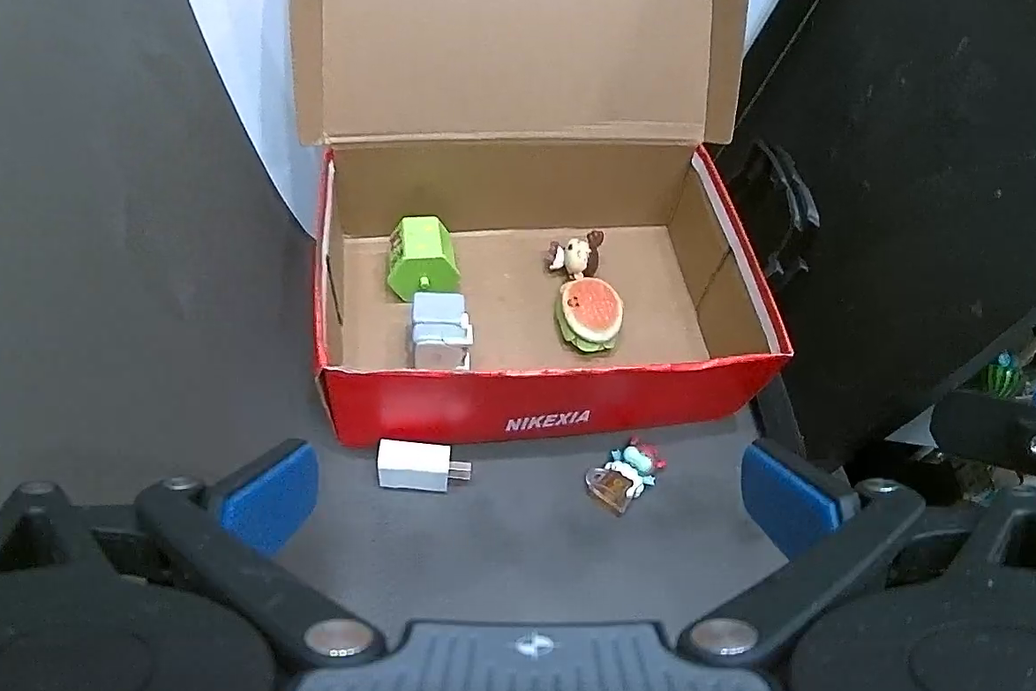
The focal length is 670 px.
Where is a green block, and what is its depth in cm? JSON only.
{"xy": [423, 254], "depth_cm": 51.3}
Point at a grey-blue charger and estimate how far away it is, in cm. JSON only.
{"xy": [440, 332], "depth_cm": 47.9}
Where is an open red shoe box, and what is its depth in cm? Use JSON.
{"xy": [540, 402], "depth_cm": 43.1}
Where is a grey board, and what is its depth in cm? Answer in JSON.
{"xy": [11, 195], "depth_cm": 19.7}
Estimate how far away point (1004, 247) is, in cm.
35.0
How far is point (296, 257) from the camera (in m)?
0.531
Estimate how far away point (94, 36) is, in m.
0.256
